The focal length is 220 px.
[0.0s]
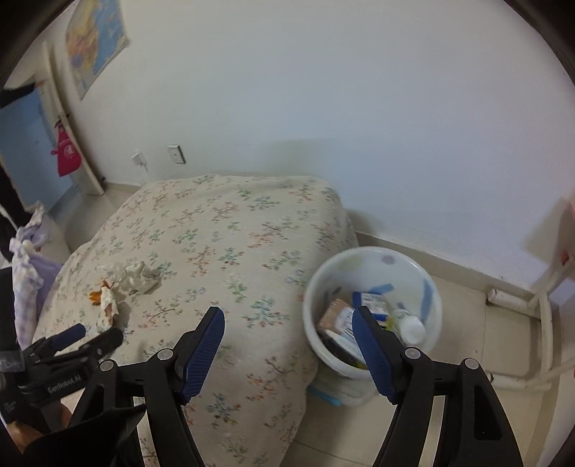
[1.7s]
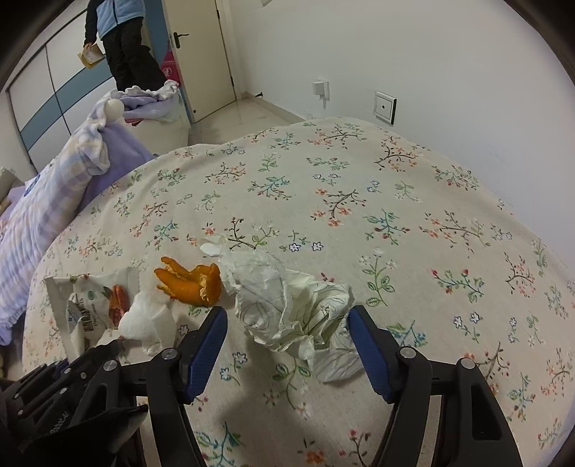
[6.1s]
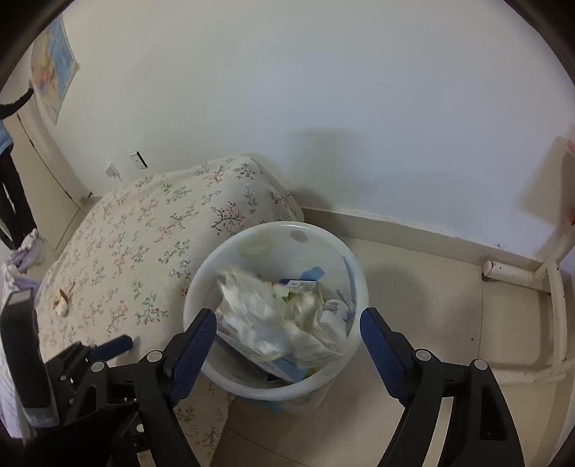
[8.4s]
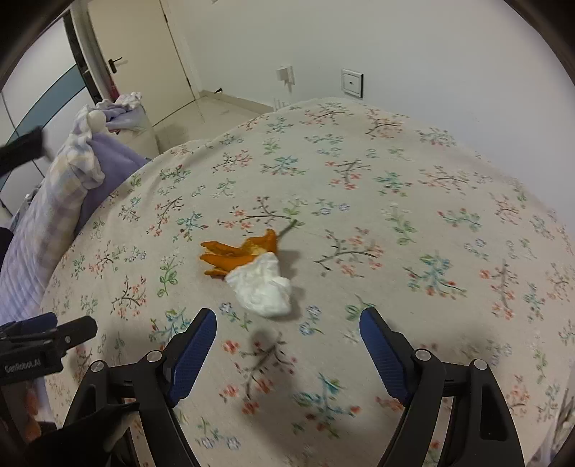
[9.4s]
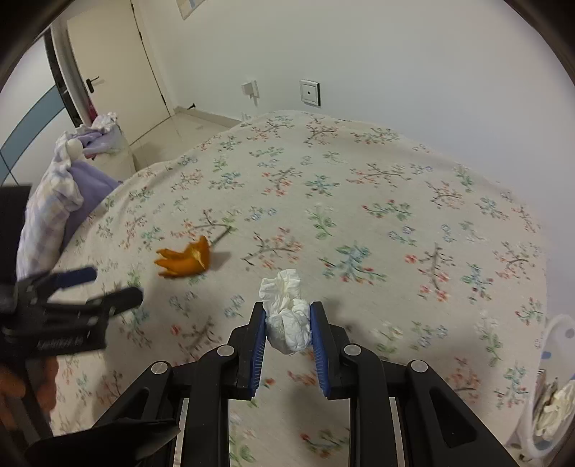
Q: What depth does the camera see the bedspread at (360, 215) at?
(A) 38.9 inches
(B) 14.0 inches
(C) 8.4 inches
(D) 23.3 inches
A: C
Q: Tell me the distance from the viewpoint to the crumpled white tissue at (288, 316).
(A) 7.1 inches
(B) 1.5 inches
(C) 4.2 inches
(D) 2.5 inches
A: C
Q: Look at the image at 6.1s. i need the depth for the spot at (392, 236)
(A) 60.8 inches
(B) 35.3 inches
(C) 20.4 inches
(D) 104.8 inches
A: C
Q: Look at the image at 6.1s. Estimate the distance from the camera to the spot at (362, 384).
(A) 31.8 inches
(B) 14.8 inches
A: B
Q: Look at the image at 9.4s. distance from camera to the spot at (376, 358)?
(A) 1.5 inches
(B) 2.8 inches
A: B
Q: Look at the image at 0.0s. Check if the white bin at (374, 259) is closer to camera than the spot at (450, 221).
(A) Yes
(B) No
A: A
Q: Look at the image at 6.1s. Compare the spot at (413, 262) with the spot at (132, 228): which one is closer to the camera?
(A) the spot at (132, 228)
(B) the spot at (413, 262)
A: A
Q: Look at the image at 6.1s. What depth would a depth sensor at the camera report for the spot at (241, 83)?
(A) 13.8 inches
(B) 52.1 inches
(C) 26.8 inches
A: A
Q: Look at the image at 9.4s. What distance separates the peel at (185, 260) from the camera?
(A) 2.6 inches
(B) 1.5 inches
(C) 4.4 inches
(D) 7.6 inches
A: D
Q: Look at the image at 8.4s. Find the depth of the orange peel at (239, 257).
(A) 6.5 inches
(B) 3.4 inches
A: A
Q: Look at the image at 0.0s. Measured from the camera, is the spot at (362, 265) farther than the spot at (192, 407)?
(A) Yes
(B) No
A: A
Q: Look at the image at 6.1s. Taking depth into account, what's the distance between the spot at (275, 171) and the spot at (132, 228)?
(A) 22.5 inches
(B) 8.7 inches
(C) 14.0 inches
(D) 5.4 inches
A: C
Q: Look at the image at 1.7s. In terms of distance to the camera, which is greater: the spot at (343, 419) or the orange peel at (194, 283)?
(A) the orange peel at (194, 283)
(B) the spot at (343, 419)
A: A
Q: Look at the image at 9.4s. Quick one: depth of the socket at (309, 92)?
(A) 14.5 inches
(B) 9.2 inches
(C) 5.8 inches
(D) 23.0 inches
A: D
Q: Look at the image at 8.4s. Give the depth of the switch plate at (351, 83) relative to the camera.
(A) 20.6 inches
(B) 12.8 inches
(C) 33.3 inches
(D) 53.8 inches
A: A
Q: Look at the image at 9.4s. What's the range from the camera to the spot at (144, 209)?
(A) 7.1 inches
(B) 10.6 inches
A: B
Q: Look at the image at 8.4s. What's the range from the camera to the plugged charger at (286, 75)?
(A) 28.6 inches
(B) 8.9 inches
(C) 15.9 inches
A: A
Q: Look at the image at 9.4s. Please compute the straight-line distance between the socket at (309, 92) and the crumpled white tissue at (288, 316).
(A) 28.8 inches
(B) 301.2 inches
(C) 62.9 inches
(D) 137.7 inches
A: A
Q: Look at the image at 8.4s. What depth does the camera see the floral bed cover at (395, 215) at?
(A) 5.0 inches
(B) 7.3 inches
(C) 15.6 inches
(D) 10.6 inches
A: B
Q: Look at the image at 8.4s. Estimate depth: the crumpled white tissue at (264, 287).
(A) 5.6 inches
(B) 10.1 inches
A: A
